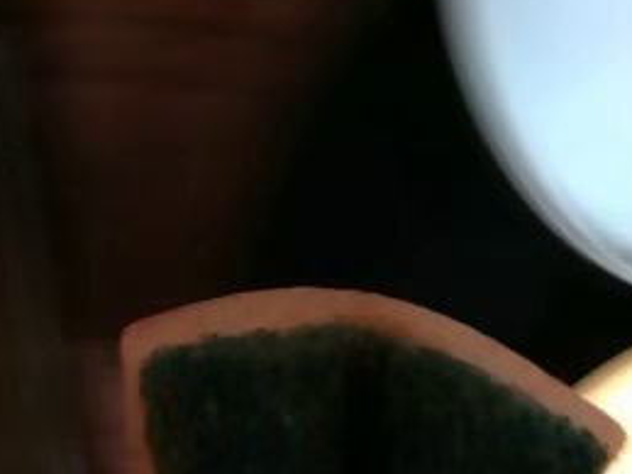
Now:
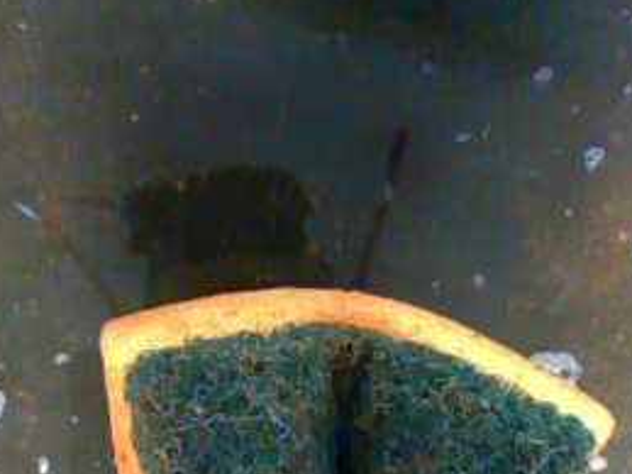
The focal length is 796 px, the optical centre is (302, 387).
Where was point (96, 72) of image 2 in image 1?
out of view
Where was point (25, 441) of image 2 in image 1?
out of view
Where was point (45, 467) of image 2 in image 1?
out of view
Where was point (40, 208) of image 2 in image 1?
out of view
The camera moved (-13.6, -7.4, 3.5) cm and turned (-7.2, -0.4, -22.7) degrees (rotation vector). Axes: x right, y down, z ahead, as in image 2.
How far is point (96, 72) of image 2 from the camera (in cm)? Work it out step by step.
Same point in image 1: out of view, so can't triangulate
Depth by eye ≈ 13.2 cm
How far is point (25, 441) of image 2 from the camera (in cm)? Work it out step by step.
Same point in image 1: out of view, so can't triangulate
Depth by eye ≈ 14.3 cm
